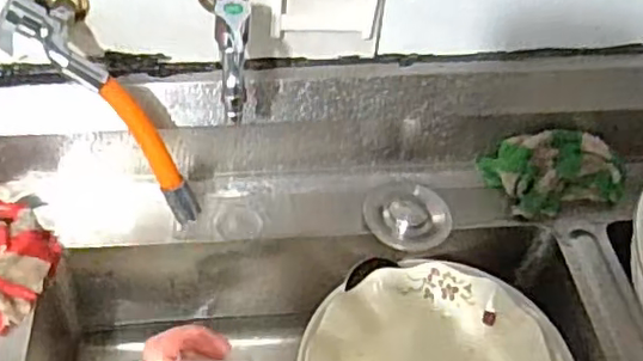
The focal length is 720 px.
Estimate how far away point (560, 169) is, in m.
0.72
